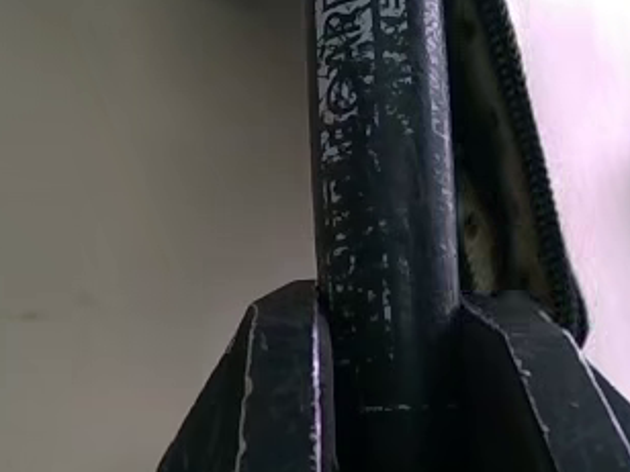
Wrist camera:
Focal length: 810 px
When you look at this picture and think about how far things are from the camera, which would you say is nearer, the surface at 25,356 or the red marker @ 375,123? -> That's the red marker @ 375,123.
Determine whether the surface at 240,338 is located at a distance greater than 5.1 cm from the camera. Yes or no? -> yes
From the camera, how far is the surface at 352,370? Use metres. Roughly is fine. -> Estimated at 0.09 m.
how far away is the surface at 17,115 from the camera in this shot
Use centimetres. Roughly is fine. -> Roughly 13 cm.
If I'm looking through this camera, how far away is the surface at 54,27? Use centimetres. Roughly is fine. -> About 13 cm.
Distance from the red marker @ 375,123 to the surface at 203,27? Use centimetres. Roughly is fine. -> 8 cm
